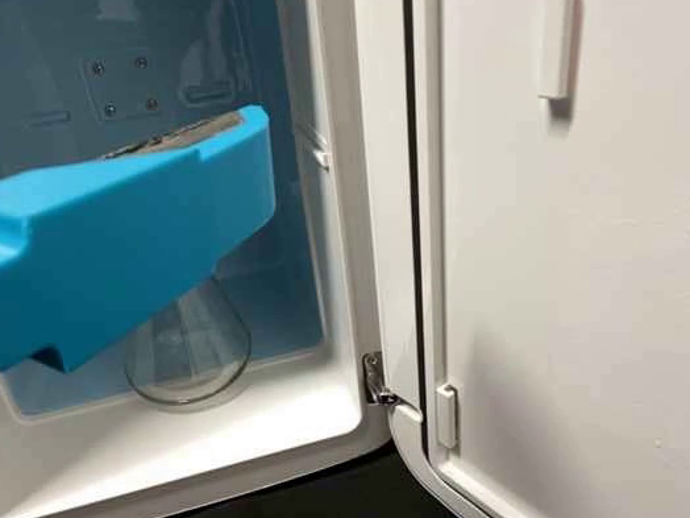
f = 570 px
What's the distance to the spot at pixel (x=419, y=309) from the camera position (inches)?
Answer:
10.4
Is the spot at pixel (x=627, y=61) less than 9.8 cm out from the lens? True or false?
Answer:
false
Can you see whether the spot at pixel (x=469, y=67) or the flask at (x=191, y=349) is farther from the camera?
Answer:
flask at (x=191, y=349)
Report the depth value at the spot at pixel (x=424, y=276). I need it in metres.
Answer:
0.253
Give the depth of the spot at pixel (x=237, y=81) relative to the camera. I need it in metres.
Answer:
0.428
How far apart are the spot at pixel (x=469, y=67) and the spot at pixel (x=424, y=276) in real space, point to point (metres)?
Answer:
0.091
